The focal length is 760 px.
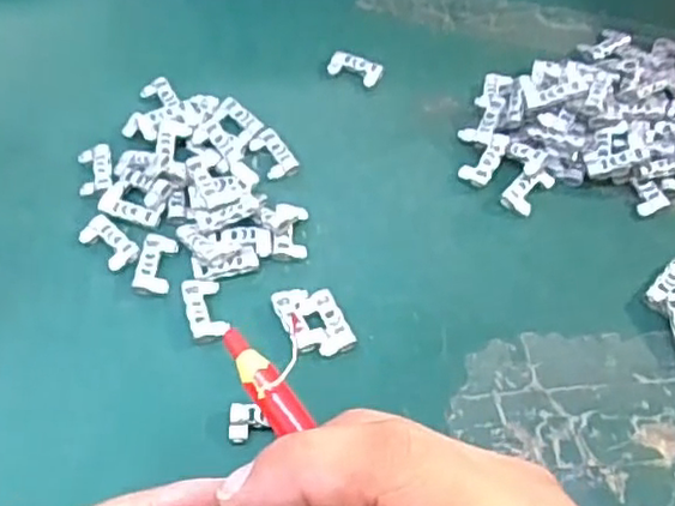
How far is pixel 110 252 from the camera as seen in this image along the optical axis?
358 millimetres

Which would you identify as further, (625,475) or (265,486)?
(625,475)

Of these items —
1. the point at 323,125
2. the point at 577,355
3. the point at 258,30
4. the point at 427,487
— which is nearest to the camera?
the point at 427,487

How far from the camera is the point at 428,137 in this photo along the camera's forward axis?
0.411 meters

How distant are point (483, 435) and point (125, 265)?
17.7 centimetres

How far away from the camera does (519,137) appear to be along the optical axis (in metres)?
0.400

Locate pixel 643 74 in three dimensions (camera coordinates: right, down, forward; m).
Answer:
(0.167, -0.097, 0.421)

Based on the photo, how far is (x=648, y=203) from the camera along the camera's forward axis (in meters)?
0.383

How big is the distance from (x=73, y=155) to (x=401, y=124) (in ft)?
0.574

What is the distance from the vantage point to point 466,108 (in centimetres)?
42.2

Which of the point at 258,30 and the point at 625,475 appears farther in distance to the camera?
the point at 258,30

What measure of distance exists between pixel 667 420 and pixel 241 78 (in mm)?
278

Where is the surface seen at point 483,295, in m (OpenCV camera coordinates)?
(0.067, 0.020, 0.354)

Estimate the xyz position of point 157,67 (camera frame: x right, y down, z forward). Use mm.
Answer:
(-103, -107, 435)

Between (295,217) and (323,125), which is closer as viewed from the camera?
(295,217)

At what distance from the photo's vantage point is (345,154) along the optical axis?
0.402 m

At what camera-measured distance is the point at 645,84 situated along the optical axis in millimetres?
414

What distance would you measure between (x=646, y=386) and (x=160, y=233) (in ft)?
0.753

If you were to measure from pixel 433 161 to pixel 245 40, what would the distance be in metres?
0.141

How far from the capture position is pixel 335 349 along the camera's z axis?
331mm

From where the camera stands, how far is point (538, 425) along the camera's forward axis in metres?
0.317

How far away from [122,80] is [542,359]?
271 mm

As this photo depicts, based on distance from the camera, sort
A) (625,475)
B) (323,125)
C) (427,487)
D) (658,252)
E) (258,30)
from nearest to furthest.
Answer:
(427,487)
(625,475)
(658,252)
(323,125)
(258,30)
